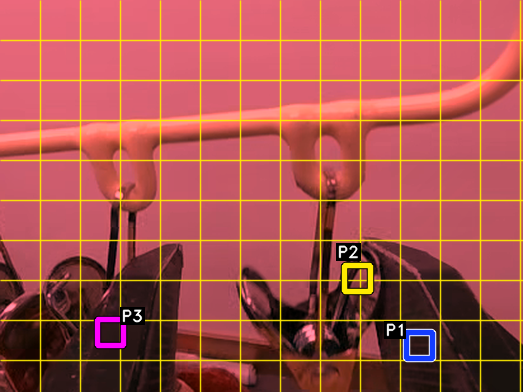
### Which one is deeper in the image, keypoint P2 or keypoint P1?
keypoint P2

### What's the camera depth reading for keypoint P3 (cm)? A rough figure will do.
7 centimeters

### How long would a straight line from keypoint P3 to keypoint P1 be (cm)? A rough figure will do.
5 centimeters

